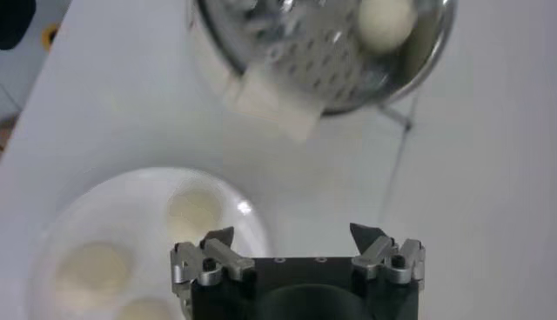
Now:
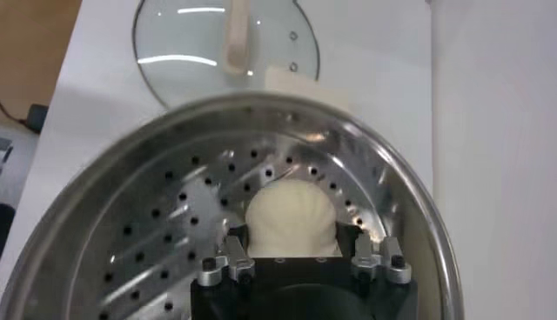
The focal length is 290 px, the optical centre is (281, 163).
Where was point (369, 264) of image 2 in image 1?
on the gripper
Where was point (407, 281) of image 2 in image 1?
on the gripper
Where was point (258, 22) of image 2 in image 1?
out of view
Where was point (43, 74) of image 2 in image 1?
out of view
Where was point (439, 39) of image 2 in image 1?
out of view
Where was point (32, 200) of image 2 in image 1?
out of view
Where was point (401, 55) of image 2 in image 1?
out of view
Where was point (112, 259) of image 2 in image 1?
out of view
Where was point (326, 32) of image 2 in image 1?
out of view
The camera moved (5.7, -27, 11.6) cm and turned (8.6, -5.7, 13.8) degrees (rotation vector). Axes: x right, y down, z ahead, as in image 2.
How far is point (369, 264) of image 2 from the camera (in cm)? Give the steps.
Match in image 1: it moves with the camera, so can't triangulate
Estimated depth ~ 15.1 cm
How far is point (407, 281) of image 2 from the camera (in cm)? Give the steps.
Match in image 1: it moves with the camera, so can't triangulate
Estimated depth ~ 14.8 cm
